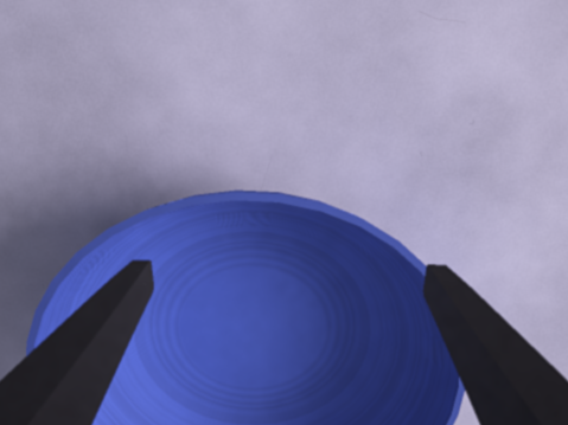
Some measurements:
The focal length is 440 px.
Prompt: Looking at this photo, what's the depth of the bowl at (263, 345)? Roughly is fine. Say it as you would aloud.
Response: Twenty-three centimetres

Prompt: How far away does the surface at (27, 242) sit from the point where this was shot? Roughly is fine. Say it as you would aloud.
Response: Twenty centimetres

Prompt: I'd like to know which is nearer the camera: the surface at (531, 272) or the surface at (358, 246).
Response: The surface at (358, 246)

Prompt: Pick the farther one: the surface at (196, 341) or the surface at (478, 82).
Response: The surface at (196, 341)

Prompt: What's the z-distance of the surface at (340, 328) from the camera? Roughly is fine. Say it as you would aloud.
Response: Twenty-two centimetres

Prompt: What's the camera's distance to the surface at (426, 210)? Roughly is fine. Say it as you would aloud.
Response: Twenty centimetres

